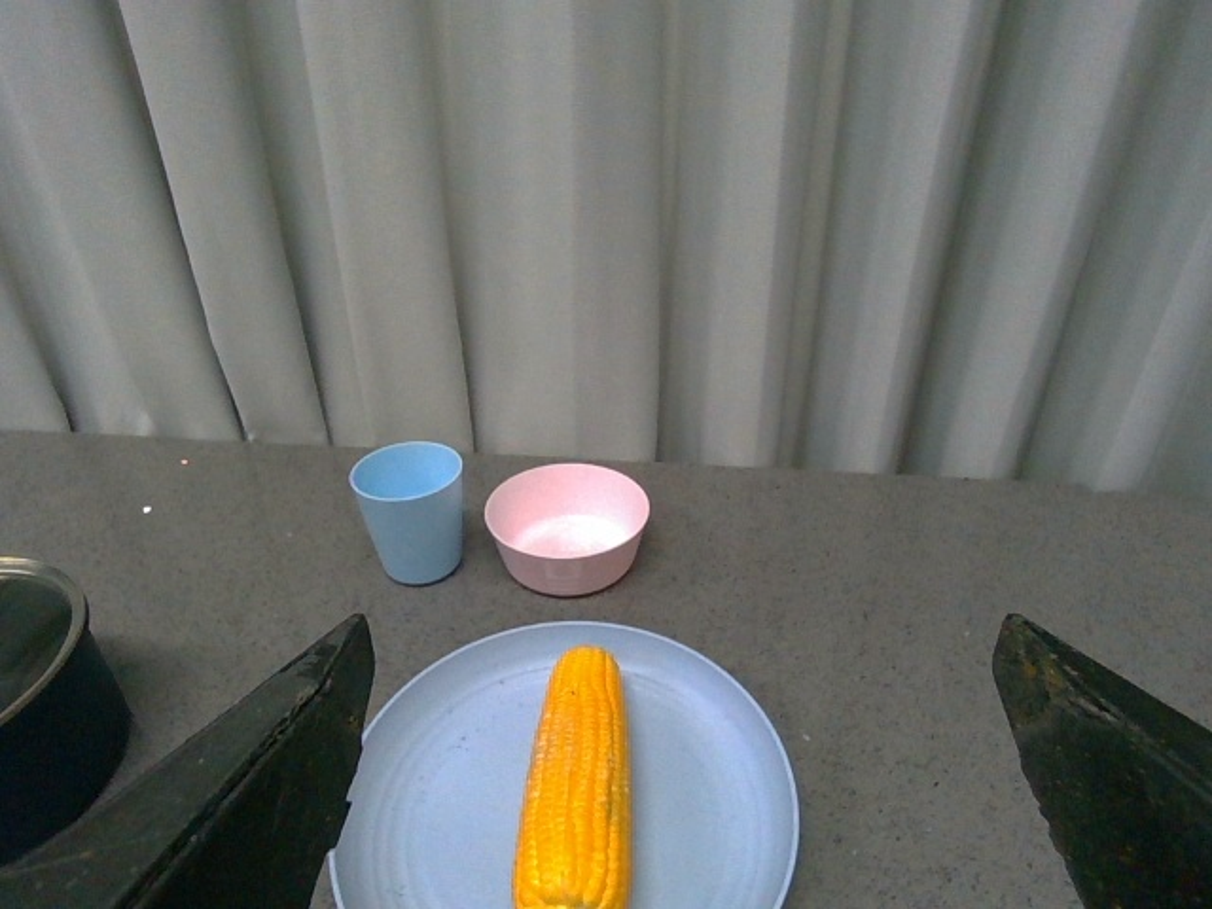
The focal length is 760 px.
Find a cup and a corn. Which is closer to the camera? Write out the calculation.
Cup: pixel (413, 474), depth ≈ 57.0 cm
Corn: pixel (574, 832), depth ≈ 32.4 cm
Comparison: 32.4 < 57.0
Closer: corn
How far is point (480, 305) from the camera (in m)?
0.646
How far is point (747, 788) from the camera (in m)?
0.386
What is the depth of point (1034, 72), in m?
0.531
